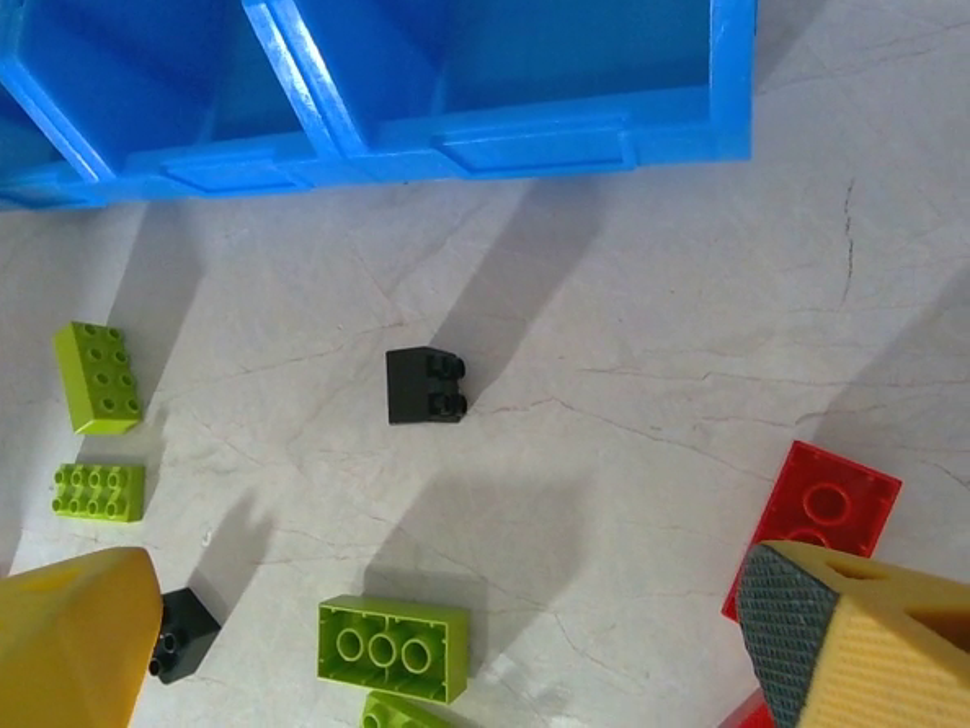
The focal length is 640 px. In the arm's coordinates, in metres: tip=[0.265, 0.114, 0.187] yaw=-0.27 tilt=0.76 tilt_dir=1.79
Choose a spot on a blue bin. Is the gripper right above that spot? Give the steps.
Blue bin: pixel (435, 59)
Where the gripper would land: (633, 504)
Offset right in the image: about -0.071 m
Offset up in the image: about 0.200 m
Image right, in the arm's axes = (cos(yaw), sin(yaw)) = (cos(-0.27), sin(-0.27)) = (0.964, -0.267)
Image up, in the arm's axes = (-sin(yaw), cos(yaw)) = (0.267, 0.964)
Move = offset right * image right + offset up * image up = -0.071 * (0.964, -0.267) + 0.200 * (0.267, 0.964) = (-0.015, 0.212) m
Target = tip + move = (0.265, 0.114) + (-0.015, 0.212) = (0.250, 0.326) m
Length of the move = sqrt((-0.015)^2 + 0.212^2) = 0.213 m
Lined up (within 0.02 m)? 0.213 >= 0.02, so no
